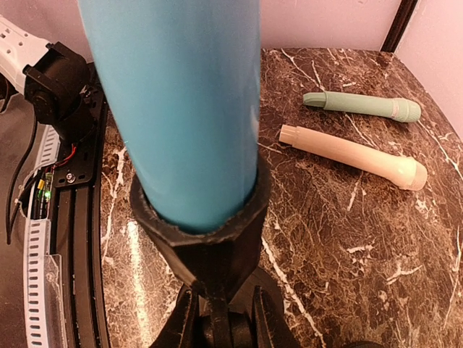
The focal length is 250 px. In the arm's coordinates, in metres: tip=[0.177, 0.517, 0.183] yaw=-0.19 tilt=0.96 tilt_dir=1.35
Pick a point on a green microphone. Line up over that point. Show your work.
Green microphone: at (399, 109)
Where the gripper would land: (219, 301)
Offset right in the picture ≈ 0.311 m
Offset up in the picture ≈ 0.272 m
Picture right, in the arm's axes = (cos(yaw), sin(yaw)) = (cos(-0.19), sin(-0.19)) = (0.982, -0.189)
Picture up, in the arm's axes = (-sin(yaw), cos(yaw)) = (0.189, 0.982)
Move = offset right × picture right + offset up × picture up = 0.311 × (0.982, -0.189) + 0.272 × (0.189, 0.982) = (0.357, 0.208) m
New position = tip + move = (0.177, 0.517) + (0.357, 0.208) = (0.534, 0.725) m
Length of the move = √(0.357² + 0.208²) = 0.413 m
Already lined up (within 0.02 m)? 0.413 ≥ 0.02, so no
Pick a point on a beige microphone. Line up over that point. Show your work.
Beige microphone: at (406, 172)
Where the gripper would land: (219, 301)
Offset right in the picture ≈ 0.256 m
Offset up in the picture ≈ 0.141 m
Picture right, in the arm's axes = (cos(yaw), sin(yaw)) = (cos(-0.19), sin(-0.19)) = (0.982, -0.189)
Picture up, in the arm's axes = (-sin(yaw), cos(yaw)) = (0.189, 0.982)
Move = offset right × picture right + offset up × picture up = 0.256 × (0.982, -0.189) + 0.141 × (0.189, 0.982) = (0.278, 0.090) m
New position = tip + move = (0.177, 0.517) + (0.278, 0.090) = (0.455, 0.607) m
Length of the move = √(0.278² + 0.090²) = 0.292 m
Already lined up (within 0.02 m)? 0.292 ≥ 0.02, so no
